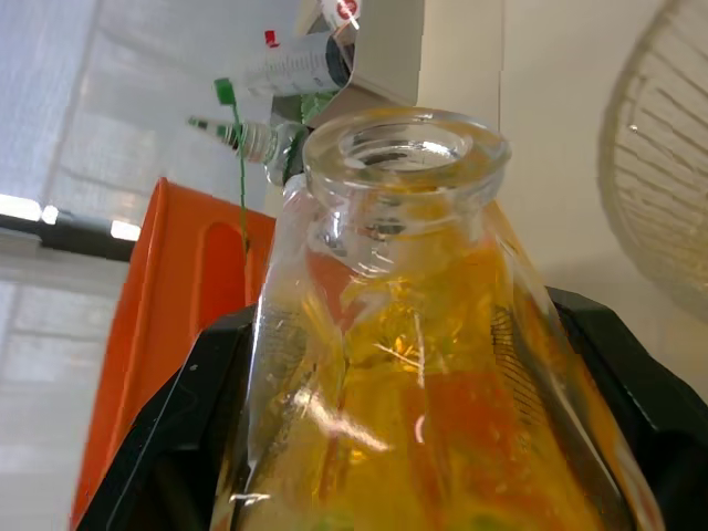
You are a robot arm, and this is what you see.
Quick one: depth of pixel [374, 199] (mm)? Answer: about 77 millimeters
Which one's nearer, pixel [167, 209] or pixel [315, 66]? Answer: pixel [167, 209]
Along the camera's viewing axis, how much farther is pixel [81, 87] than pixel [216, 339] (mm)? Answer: about 525 millimeters
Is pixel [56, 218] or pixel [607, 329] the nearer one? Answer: pixel [607, 329]
